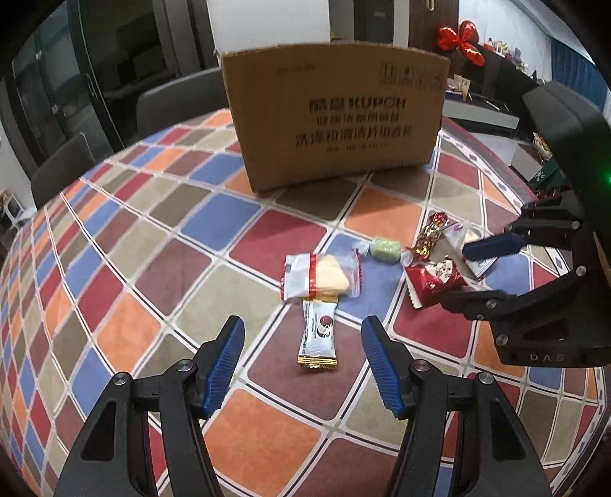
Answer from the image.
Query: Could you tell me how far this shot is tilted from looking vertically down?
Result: about 37°
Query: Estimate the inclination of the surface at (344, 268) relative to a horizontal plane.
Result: about 11°
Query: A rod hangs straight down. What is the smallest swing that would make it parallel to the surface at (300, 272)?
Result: about 69°
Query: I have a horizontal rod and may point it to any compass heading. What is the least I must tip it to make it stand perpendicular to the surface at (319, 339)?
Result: about 83°
